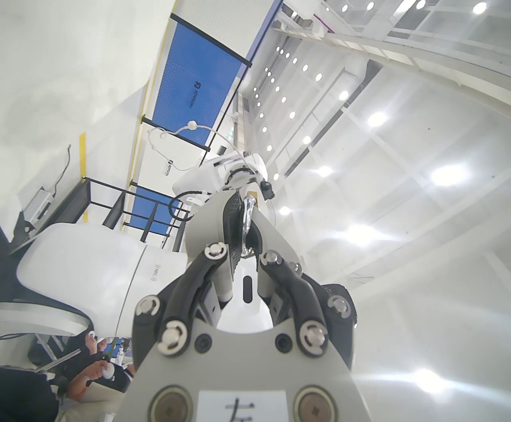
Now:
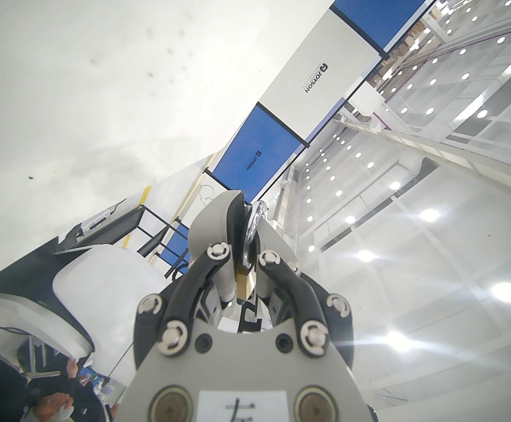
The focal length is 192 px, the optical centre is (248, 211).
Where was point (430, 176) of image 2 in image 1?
[375, 79]
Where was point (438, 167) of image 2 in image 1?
[381, 68]
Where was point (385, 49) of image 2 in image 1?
out of view
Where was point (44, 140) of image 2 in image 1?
out of view
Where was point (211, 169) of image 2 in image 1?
[150, 116]
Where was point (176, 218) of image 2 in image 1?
[131, 182]
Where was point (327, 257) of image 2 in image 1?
[291, 181]
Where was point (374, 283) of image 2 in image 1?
[334, 193]
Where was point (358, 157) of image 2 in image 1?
[305, 71]
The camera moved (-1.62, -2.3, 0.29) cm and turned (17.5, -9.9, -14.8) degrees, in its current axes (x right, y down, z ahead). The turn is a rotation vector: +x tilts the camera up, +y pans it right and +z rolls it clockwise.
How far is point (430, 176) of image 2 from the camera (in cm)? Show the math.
Match in image 1: (375, 79)
Lens distortion: too large to triangulate
Estimated depth ~ 735.4 cm
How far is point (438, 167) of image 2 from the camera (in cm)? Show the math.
Match in image 1: (381, 68)
Lens distortion: too large to triangulate
Estimated depth ~ 733.0 cm
